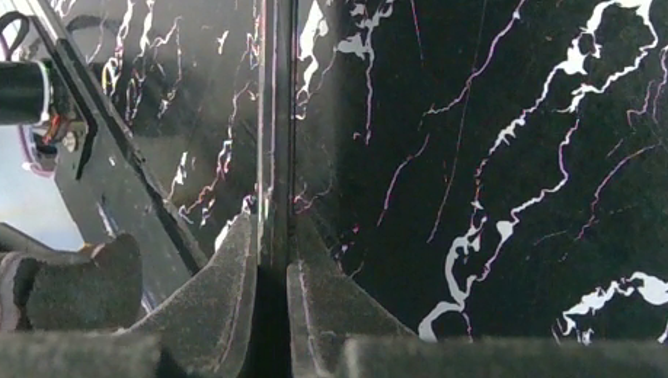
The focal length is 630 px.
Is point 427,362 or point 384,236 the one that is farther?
point 384,236

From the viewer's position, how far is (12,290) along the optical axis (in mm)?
192

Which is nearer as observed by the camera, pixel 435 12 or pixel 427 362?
pixel 427 362

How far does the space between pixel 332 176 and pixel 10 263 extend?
0.547 feet

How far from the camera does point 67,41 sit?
574 mm

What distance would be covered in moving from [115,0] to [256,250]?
437mm

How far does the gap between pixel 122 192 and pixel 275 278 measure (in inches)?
17.05

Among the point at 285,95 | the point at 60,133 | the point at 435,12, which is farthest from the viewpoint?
the point at 60,133

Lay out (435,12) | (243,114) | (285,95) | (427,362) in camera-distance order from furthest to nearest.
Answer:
1. (243,114)
2. (435,12)
3. (285,95)
4. (427,362)

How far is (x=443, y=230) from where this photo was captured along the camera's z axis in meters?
0.277

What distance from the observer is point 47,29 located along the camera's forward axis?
0.606 meters

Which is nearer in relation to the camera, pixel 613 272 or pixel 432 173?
pixel 613 272

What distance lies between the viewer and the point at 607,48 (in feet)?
0.712

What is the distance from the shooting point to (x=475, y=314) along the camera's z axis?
27.1 cm

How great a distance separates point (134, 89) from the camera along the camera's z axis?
0.479 m

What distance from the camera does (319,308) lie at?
0.089m

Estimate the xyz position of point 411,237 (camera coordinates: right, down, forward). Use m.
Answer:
(0.034, 0.022, 0.291)

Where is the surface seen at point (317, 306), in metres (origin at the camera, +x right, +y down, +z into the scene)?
(-0.002, 0.016, 0.090)

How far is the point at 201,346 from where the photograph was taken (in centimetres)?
7.4

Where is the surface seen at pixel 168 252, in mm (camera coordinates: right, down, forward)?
(-124, 47, 466)

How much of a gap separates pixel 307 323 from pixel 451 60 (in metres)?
0.199

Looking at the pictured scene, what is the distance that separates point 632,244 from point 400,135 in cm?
10.5

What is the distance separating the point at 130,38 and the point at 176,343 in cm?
44.6
